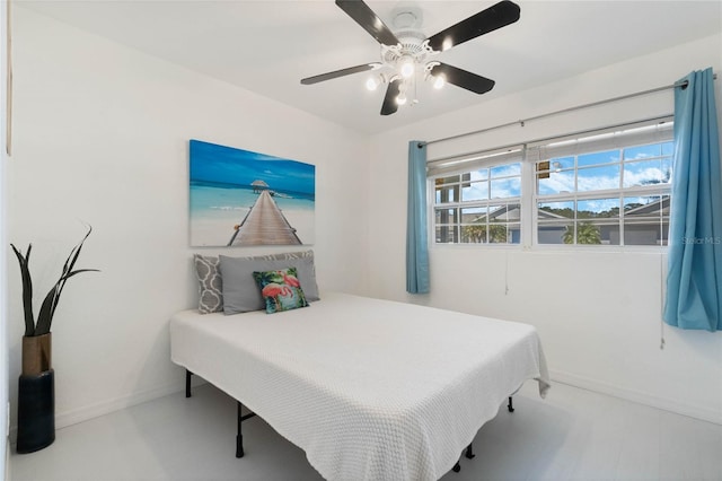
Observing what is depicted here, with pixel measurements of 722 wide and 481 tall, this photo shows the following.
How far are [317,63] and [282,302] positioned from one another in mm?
1758

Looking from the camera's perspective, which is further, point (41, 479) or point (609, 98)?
point (609, 98)

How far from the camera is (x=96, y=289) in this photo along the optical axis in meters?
2.21

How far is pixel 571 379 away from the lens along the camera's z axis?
107 inches

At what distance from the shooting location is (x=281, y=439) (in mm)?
1980

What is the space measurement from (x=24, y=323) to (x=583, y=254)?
3.73m

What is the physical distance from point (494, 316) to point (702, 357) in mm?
1337

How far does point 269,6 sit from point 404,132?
2133 millimetres

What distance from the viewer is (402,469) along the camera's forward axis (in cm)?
111

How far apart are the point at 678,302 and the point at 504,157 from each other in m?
1.62

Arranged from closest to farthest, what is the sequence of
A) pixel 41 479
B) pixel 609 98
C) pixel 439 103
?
pixel 41 479 → pixel 609 98 → pixel 439 103

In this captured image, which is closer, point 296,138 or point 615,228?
point 615,228

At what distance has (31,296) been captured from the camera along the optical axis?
71.3 inches

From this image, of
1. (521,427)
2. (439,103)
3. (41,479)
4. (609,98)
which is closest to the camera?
(41,479)

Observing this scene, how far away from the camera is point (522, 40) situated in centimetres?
222

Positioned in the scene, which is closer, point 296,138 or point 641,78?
point 641,78

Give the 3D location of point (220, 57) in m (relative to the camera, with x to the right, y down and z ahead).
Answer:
(-1.00, -1.30, 2.45)

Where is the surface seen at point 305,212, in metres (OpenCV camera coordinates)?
(-0.55, -0.27, 3.40)

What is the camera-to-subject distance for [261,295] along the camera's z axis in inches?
102

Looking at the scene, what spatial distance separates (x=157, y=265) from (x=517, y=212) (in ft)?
9.77

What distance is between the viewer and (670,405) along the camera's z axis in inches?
90.9

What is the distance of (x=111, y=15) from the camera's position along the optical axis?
79.6 inches

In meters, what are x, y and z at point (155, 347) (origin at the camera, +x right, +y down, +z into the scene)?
(-1.47, 0.76, 2.46)
